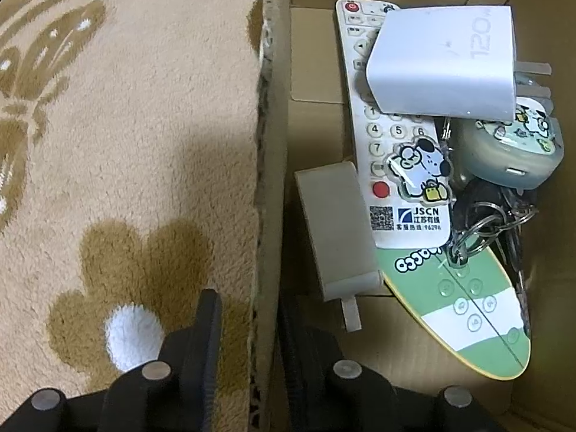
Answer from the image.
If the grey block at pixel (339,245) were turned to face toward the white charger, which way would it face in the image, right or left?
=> Right.
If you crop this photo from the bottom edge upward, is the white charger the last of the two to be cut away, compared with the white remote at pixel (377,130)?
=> Yes.
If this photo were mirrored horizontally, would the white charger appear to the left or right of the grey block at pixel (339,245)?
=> Left.
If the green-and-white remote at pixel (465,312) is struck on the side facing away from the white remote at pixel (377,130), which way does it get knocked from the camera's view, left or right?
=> Left.
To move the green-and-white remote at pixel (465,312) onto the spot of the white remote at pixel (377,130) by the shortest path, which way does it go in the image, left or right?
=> Left.
